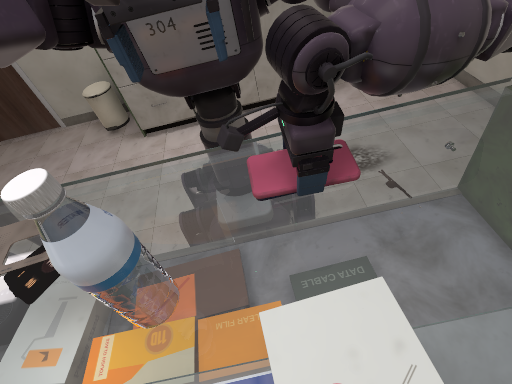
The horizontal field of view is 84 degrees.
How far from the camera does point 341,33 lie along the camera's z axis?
0.264 m

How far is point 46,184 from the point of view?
7.82 inches

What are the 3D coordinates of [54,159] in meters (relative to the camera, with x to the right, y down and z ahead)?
(-1.786, -0.288, 2.540)

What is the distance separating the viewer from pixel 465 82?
7.119 feet

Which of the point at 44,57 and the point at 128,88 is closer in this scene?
the point at 128,88

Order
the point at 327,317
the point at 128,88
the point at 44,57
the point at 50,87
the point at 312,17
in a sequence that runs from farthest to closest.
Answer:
the point at 50,87, the point at 44,57, the point at 128,88, the point at 327,317, the point at 312,17

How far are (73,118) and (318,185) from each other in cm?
321.3

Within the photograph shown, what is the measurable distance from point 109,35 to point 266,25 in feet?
6.545

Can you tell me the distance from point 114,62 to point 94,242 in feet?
7.313

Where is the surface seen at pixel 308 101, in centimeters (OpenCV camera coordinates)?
(5.7, -9.8, 31.0)

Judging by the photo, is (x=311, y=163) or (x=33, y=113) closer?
(x=311, y=163)

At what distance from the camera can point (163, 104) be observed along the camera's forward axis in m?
2.312

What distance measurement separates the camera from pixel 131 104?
227.5 centimetres

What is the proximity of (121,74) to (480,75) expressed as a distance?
2.580m

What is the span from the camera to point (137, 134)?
8.437 feet

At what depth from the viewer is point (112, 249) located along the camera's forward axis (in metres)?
0.239

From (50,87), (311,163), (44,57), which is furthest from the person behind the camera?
(50,87)

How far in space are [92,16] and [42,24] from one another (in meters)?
0.110

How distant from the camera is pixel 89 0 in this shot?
0.684 feet

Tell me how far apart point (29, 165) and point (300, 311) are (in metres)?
3.066

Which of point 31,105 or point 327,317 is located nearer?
point 327,317

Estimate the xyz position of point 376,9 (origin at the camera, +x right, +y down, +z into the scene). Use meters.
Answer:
(0.117, -0.177, 0.278)

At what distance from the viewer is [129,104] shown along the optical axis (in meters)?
2.272
